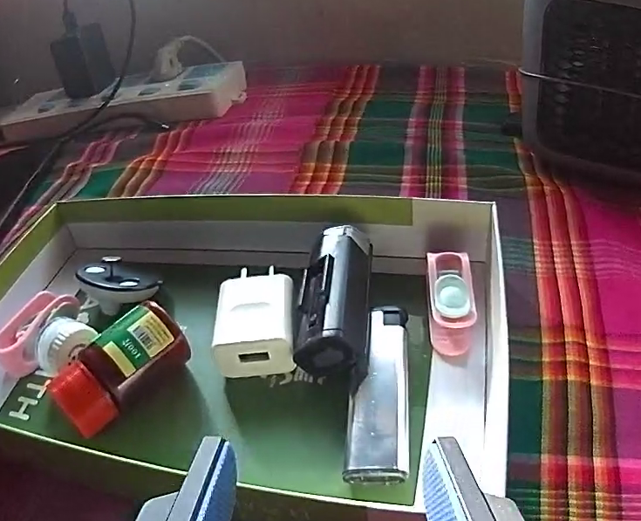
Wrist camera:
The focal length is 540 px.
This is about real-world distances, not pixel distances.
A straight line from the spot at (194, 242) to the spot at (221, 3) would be 32.5 centimetres long.
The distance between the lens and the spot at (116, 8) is 51.2 centimetres.
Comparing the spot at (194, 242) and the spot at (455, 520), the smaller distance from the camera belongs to the spot at (455, 520).
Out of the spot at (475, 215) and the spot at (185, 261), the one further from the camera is the spot at (185, 261).
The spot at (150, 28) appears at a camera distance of 52.0 centimetres.
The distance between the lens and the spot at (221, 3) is 49.1 centimetres.
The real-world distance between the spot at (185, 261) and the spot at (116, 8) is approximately 39.0 centimetres.
